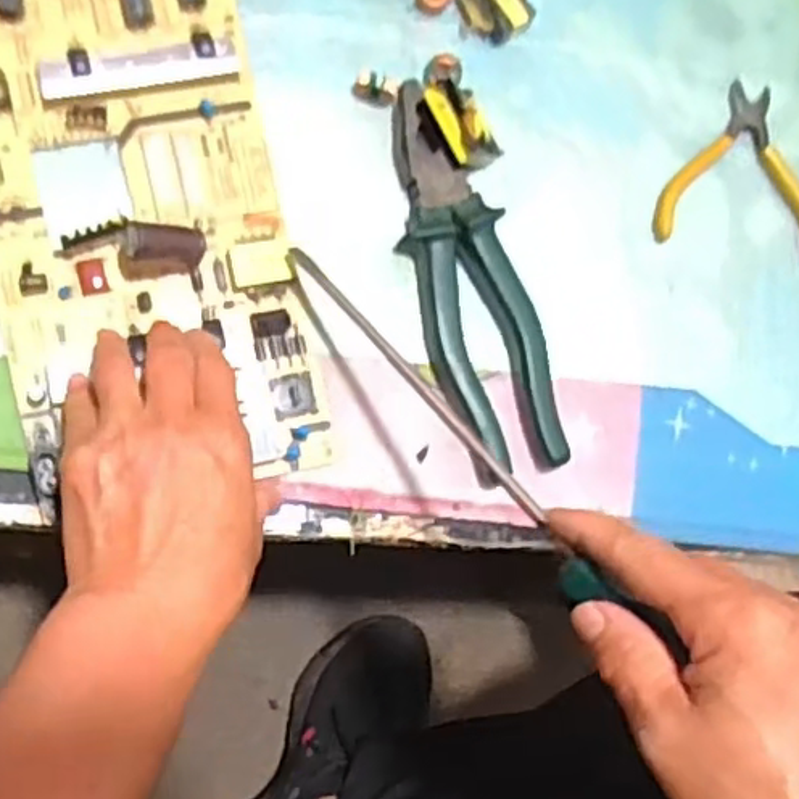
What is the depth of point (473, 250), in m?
0.464
